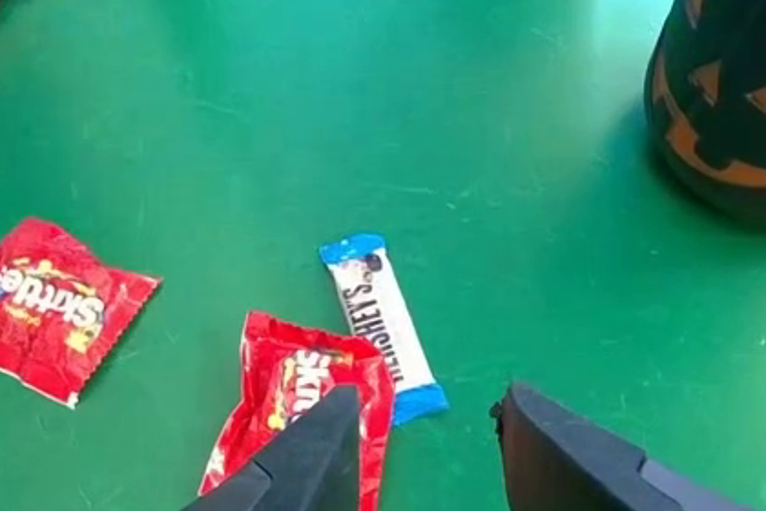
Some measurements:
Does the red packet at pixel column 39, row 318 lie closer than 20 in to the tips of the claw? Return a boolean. True
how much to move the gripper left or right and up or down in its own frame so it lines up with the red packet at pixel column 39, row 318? Left by 6.6 in; down by 1.7 in
